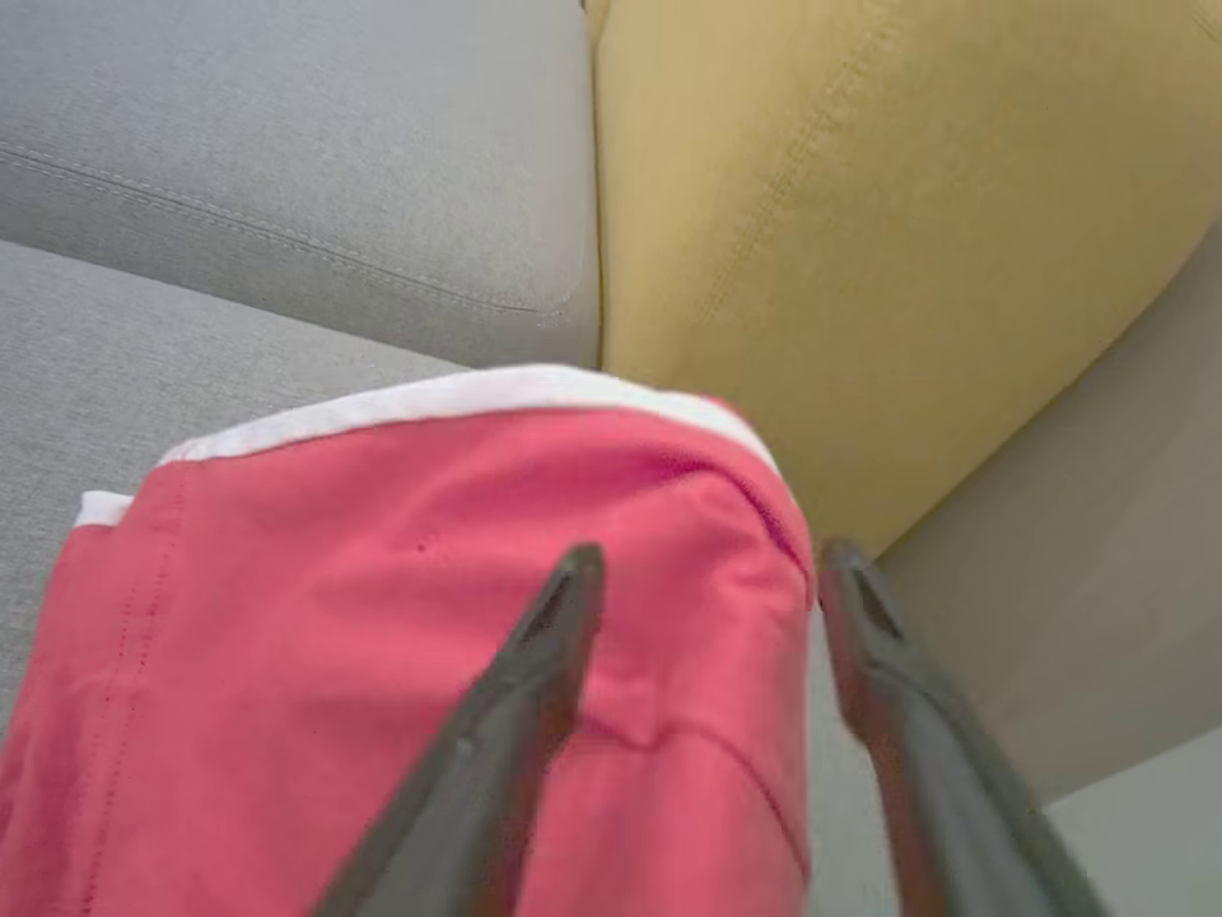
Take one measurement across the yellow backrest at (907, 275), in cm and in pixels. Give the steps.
Real size ≈ 40.6 cm
Opposite edges: (602, 275), (1172, 275)
Apparent size = 1172 − 602 = 570 px
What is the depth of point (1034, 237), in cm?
36.0
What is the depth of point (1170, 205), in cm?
36.0
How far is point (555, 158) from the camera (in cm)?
60.2
